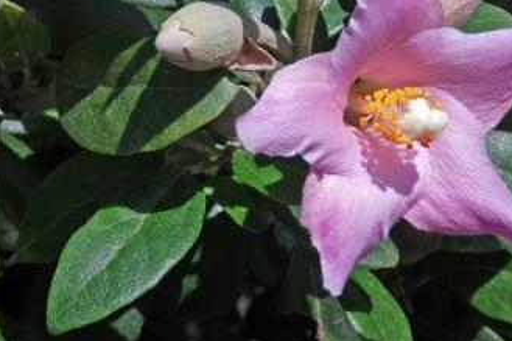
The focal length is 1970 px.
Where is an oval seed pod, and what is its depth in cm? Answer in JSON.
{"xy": [201, 36], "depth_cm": 33.3}
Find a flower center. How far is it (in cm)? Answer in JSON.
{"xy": [399, 114], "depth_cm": 34.6}
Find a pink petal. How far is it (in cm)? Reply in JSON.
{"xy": [469, 66], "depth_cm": 34.6}
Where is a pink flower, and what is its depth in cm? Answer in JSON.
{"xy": [399, 117], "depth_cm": 34.5}
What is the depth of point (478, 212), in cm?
34.5
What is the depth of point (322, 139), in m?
0.337
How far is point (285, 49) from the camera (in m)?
0.365
